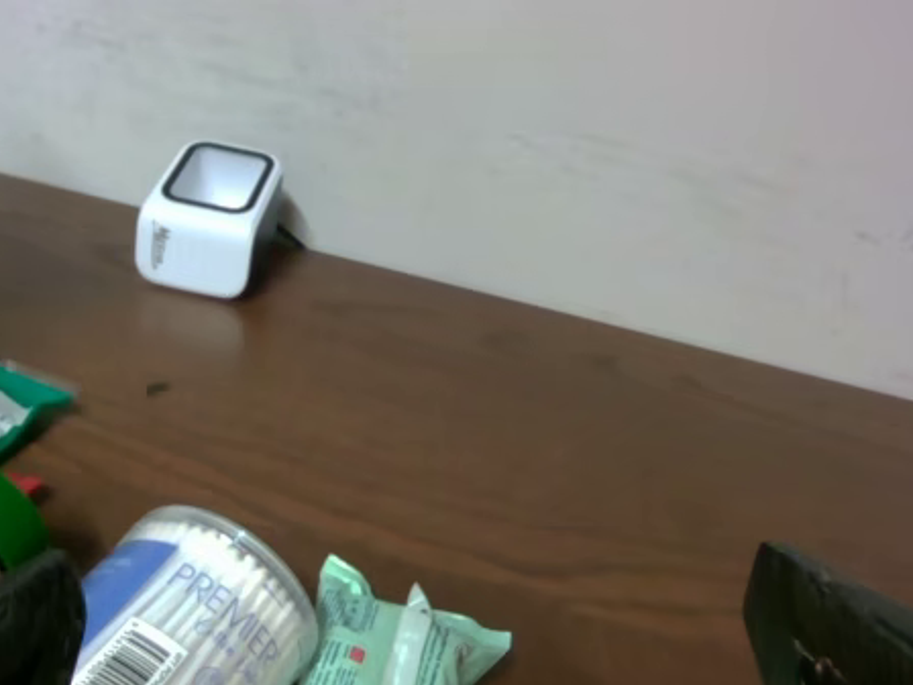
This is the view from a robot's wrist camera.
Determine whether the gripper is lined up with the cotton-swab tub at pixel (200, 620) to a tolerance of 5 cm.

no

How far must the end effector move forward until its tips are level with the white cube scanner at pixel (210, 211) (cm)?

42.4 cm

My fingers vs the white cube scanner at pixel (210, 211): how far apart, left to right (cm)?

left: 14.6 cm

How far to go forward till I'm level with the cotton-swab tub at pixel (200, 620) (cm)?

7.3 cm

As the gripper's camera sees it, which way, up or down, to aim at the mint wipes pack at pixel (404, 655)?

down

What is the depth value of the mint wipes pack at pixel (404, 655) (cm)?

24.0 cm

